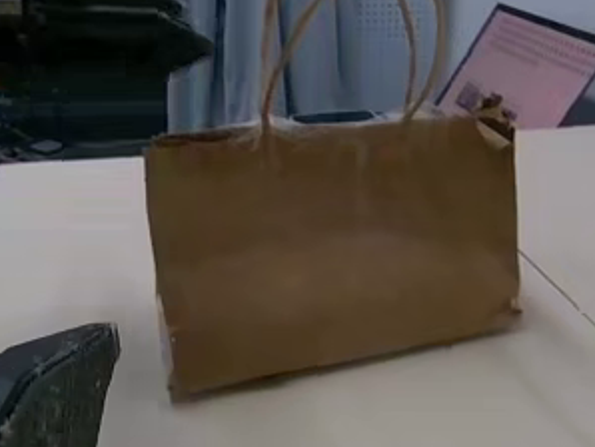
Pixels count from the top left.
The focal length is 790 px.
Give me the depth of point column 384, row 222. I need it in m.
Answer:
The camera is separated from point column 384, row 222 by 0.412 m.
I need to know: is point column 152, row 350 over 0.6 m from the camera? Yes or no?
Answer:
no
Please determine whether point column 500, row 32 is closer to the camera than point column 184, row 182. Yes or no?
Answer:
no
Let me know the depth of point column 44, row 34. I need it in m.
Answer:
Point column 44, row 34 appears at a camera distance of 0.317 m.
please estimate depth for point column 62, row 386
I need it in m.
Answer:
Point column 62, row 386 lies at roughly 0.082 m from the camera.
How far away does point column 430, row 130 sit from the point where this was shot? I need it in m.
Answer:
The distance between the camera and point column 430, row 130 comes out to 0.411 m.
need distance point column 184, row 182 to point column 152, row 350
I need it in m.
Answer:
In the real scene, point column 184, row 182 and point column 152, row 350 are separated by 0.106 m, point to point.
